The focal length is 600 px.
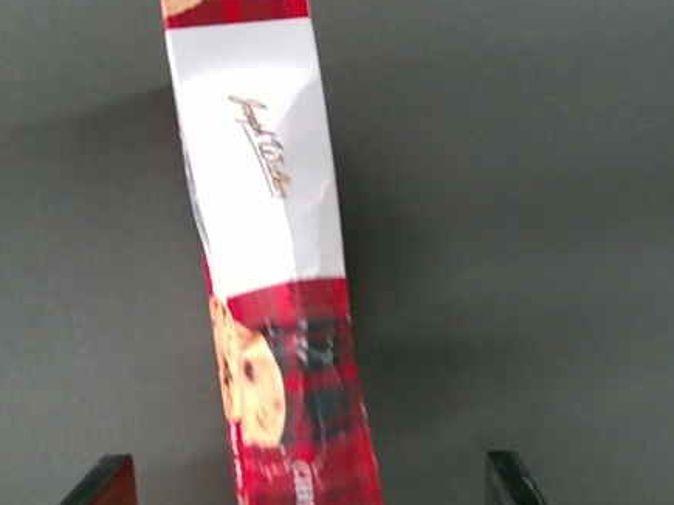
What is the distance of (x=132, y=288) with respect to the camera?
22.8cm

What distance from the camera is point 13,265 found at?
22.3 centimetres

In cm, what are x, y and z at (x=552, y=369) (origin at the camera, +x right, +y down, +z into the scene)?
(9.1, 4.9, 25.0)

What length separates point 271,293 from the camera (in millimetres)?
155

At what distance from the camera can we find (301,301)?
0.509 feet

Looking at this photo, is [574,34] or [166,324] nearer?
[166,324]

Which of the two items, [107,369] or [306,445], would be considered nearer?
[306,445]

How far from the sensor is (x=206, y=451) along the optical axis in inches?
8.87

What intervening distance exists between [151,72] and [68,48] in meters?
0.032

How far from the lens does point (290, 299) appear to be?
155 millimetres

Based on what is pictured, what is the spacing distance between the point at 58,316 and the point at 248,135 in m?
0.115

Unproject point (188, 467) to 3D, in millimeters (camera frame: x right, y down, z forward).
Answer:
(-55, 80, 223)

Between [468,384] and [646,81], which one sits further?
[646,81]

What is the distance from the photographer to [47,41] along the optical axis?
23.6cm

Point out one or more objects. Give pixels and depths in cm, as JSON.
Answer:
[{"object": "cookie box", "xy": [292, 394], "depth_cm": 15.2}]

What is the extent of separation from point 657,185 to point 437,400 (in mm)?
140

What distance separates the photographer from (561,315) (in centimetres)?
25.3

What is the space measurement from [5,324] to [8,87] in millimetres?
90
